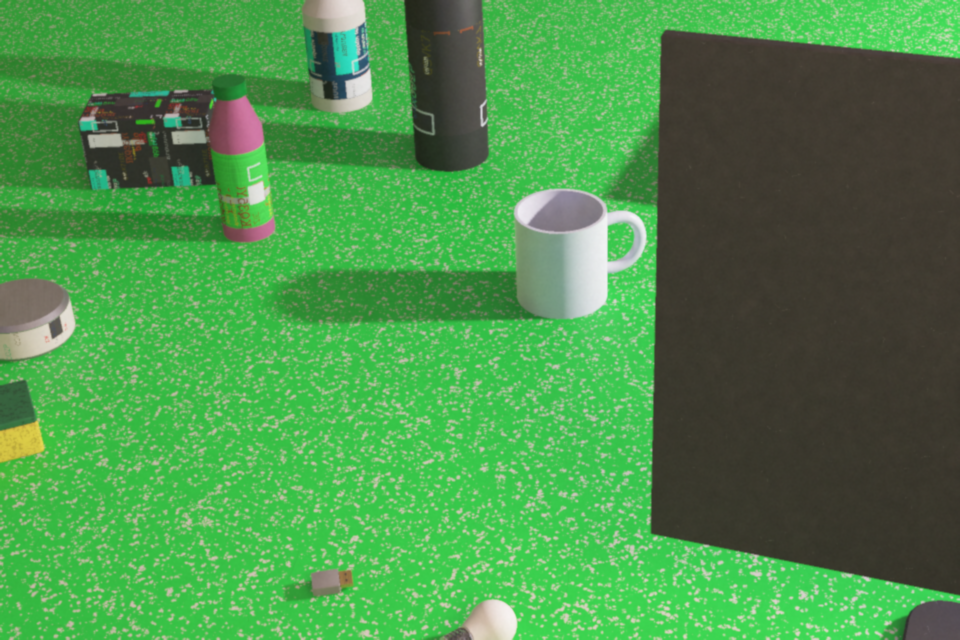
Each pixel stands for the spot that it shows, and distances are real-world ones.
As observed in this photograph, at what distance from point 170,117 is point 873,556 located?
0.888 metres

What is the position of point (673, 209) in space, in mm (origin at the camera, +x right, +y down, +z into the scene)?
(103, -59, 834)

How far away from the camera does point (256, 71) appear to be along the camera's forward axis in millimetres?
1812

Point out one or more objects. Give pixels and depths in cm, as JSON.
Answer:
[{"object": "mug", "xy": [570, 257], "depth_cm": 130.7}, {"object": "plug", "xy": [330, 581], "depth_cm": 106.1}]

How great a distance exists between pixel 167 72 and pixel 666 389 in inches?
42.76

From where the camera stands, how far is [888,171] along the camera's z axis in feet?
2.559

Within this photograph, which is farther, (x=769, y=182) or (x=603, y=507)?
(x=603, y=507)

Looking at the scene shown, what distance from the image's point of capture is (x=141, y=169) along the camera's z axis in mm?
1566

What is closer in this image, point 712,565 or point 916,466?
point 916,466

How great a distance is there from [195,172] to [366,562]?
0.611 metres

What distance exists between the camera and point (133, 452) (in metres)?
1.206

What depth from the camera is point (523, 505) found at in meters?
1.132

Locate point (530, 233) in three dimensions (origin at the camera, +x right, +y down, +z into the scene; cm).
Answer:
(4.2, -7.2, 130.6)

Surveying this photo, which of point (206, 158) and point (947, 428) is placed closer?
point (947, 428)

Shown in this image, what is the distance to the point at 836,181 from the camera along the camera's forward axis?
0.793m

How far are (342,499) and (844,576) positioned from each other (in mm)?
361

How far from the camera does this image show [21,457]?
120.7cm

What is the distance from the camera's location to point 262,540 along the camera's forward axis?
1112 mm
